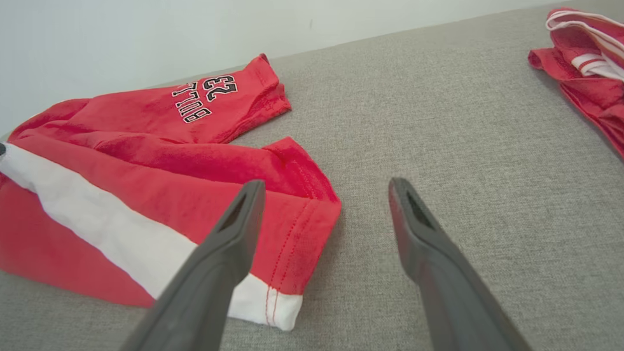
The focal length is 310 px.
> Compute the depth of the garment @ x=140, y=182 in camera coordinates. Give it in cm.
19.9
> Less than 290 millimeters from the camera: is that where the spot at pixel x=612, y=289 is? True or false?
True
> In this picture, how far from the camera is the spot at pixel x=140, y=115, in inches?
12.2
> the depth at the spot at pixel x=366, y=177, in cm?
20.1
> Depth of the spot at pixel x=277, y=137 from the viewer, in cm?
25.7
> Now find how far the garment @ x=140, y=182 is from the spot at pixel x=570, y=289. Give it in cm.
23.8
